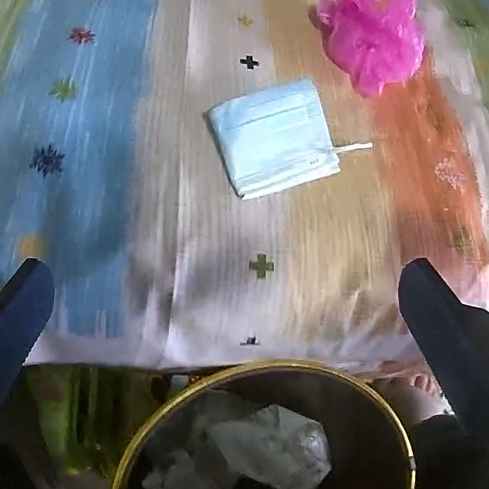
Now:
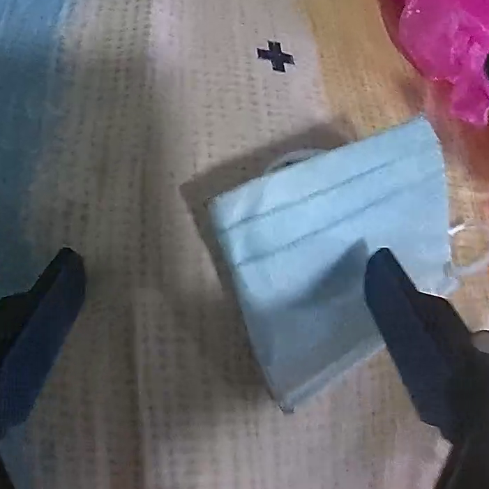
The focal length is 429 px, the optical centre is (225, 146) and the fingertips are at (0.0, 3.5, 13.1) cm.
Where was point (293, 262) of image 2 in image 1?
[243, 133]
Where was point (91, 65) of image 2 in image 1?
[160, 64]
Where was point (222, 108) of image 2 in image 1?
[220, 84]
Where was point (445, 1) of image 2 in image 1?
[352, 27]
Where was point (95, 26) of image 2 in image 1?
[161, 47]
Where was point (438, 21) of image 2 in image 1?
[348, 39]
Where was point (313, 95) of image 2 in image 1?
[268, 80]
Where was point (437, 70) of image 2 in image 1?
[350, 66]
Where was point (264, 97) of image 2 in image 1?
[242, 80]
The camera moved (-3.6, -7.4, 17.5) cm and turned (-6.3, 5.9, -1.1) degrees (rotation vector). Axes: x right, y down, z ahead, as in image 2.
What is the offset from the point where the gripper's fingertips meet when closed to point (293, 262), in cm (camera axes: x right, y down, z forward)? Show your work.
In image 1: (243, 133)
Lens distortion: small
With the camera's turn undone = (243, 133) rotated by (6.3, -5.9, 1.1) degrees = (199, 85)
Disparity in y = 85 - 262 = -177 px
Pixels from centre = 85 - 146 = -61 px
Depth = (focal length · move down - pixels from centre · move ahead) / disparity = (429 · (-7.4) - (-61) · 17.5) / (-177) = (-3174.6 - (-1067.5)) / (-177) = -2107.1 / (-177) = 11.9 cm
Right of the camera = (x - centre x) · depth / focal length = (293 - 225) · 11.9 / 429 = 1.9 cm
Down from the camera = (y - centre y) · depth / focal length = (262 - 146) · 11.9 / 429 = 3.2 cm
From the fingertips = (right, down, depth) - fingertips = (1.9, 3.2, 11.9) - (0.0, 3.5, 13.1) = (1.9, -0.3, -1.2) cm
Between the fingers? yes
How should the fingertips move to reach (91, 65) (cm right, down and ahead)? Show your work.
In image 1: (160, 64)
Lens distortion: small
With the camera's turn undone = (160, 64) rotated by (6.3, -5.9, 1.1) degrees = (114, 10)
Disparity in y = 10 - 65 = -55 px
Pixels from centre = 10 - 146 = -136 px
Depth = (focal length · move down - pixels from centre · move ahead) / disparity = (429 · (-7.4) - (-136) · 17.5) / (-55) = (-3174.6 - (-2380)) / (-55) = -794.6 / (-55) = 14.4 cm
Right of the camera ≈ -4.7 cm
Down from the camera ≈ -2.9 cm
From the fingertips = (right, down, depth) - fingertips = (-4.7, -2.9, 14.4) - (0.0, 3.5, 13.1) = (-4.7, -6.4, 1.3) cm
Between the fingers? no
